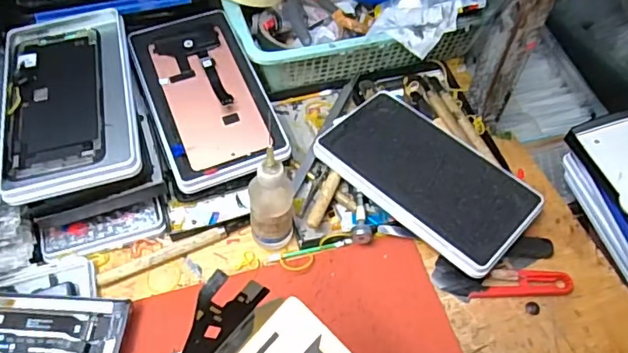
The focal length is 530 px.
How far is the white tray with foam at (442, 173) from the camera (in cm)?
46.4
